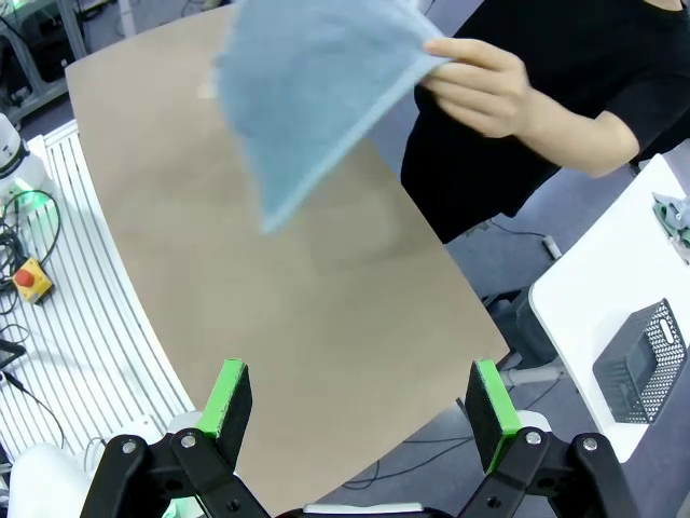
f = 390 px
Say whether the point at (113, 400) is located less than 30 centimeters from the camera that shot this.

no

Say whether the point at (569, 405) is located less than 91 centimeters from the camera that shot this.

no

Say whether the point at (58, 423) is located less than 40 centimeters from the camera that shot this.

no

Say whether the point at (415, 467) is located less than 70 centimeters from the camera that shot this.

no

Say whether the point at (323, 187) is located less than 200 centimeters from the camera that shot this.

yes

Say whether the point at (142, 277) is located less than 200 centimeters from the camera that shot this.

yes

